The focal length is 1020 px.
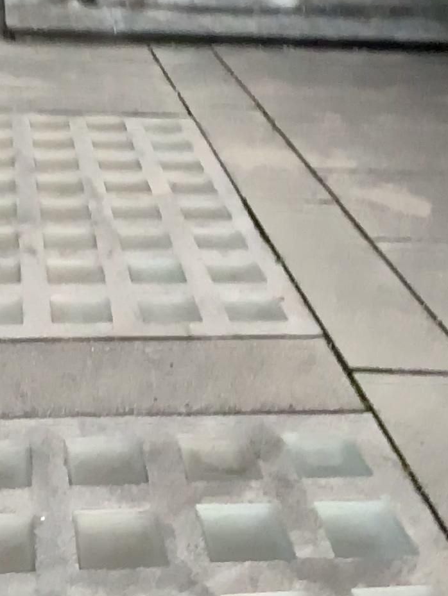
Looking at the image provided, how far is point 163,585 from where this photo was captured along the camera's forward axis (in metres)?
2.10

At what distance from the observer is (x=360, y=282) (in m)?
3.47

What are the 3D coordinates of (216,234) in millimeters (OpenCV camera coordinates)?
(-28, -232, 3725)

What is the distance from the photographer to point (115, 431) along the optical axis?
2538 millimetres

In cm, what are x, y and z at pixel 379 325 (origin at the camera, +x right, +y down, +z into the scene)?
(48, 8, 320)

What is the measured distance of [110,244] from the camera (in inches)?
140

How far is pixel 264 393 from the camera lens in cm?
278

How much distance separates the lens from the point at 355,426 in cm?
268

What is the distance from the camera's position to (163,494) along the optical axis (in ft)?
7.71

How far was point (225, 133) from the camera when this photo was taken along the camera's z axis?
15.6 feet

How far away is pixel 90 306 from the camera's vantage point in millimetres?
3120
